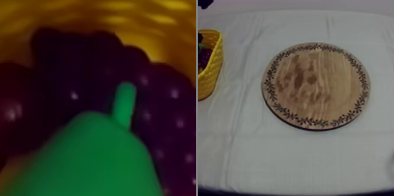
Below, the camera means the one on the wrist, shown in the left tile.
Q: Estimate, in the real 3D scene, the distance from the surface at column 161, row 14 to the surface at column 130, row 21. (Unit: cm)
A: 1.9 cm
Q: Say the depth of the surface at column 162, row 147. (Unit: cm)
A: 20.5 cm
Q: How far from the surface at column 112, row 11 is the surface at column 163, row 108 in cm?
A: 5.5 cm
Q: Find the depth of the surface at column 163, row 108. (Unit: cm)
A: 20.7 cm
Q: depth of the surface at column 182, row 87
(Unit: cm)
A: 21.0 cm
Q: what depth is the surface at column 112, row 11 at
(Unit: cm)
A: 19.2 cm
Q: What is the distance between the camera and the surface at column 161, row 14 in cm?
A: 18.7 cm
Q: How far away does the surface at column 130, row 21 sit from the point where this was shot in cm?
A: 19.9 cm
